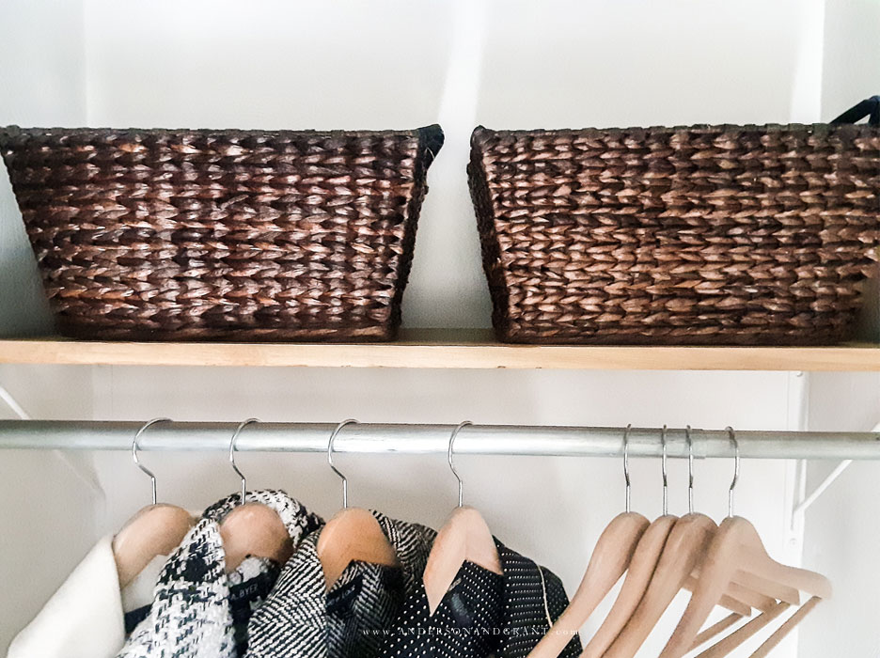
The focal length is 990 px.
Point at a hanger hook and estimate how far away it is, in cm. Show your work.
Location: (664, 472)
Edges: (663, 426), (666, 514)
Size in the image = √((666 − 663)² + (514 − 426)²) = 88 px
Actual size ≈ 7.3 cm
Distance from the camera = focal length × actual size / size in the image = 990 × 7.3 / 88 = 82.1 cm
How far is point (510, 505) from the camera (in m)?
1.074
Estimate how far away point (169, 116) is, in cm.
108.1
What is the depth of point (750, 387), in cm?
104.6
